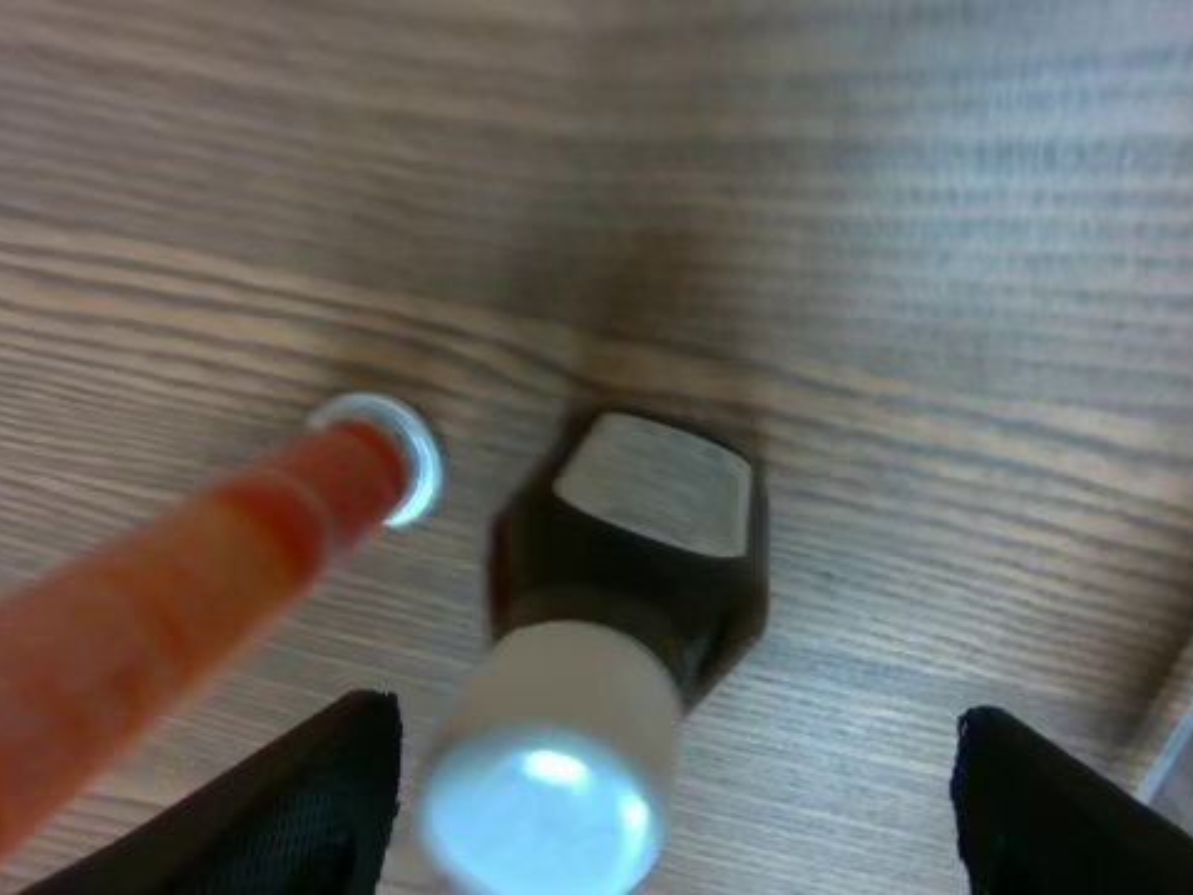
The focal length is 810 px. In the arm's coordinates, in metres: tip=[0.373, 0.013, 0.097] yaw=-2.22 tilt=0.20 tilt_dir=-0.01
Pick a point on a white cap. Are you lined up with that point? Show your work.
White cap: at (548, 786)
Where the gripper would land: (665, 735)
Gap right in the picture ~ -0.011 m
Gap up in the picture ~ 0.000 m
Picture right, in the arm's axes = (cos(yaw), sin(yaw)) = (cos(-2.22), sin(-2.22)) = (-0.605, -0.797)
Picture up, in the arm's axes = (-sin(yaw), cos(yaw)) = (0.797, -0.605)
Move = gap right * picture right + gap up * picture up = -0.011 * (-0.605, -0.797) + 0.000 * (0.797, -0.605) = (0.007, 0.009) m
New position = tip + move = (0.373, 0.013) + (0.007, 0.009) = (0.380, 0.022) m
Distance to move = sqrt(0.007**2 + 0.009**2) = 0.011 m
Lined up (within 0.02 m)? 0.011 < 0.02, so yes
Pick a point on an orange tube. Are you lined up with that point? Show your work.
Orange tube: at (33, 692)
Where the gripper would land: (665, 735)
Gap right in the picture ~ -0.077 m
Gap up in the picture ~ 0.003 m
Picture right, in the arm's axes = (cos(yaw), sin(yaw)) = (cos(-2.22), sin(-2.22)) = (-0.605, -0.797)
Picture up, in the arm's axes = (-sin(yaw), cos(yaw)) = (0.797, -0.605)
Move = gap right * picture right + gap up * picture up = -0.077 * (-0.605, -0.797) + 0.003 * (0.797, -0.605) = (0.049, 0.060) m
New position = tip + move = (0.373, 0.013) + (0.049, 0.060) = (0.422, 0.073) m
Distance to move = sqrt(0.049**2 + 0.060**2) = 0.077 m
Lined up (within 0.02 m)? 0.077 >= 0.02, so no
